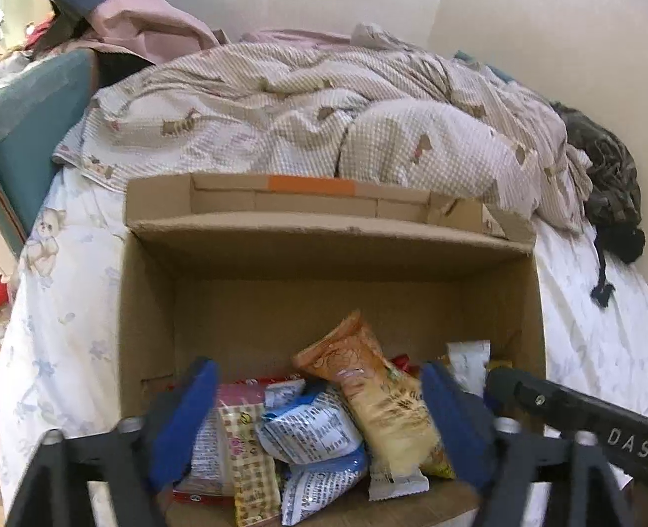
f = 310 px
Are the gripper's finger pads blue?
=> Yes, they're blue.
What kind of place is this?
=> It looks like a bedroom, with a bed covered in rumpled bedding.
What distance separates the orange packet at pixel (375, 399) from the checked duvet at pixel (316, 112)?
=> About 16.3 in.
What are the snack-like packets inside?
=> A cardboard box.
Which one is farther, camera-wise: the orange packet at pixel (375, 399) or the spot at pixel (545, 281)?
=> The spot at pixel (545, 281).
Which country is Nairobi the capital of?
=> Nairobi is the capital of Kenya.
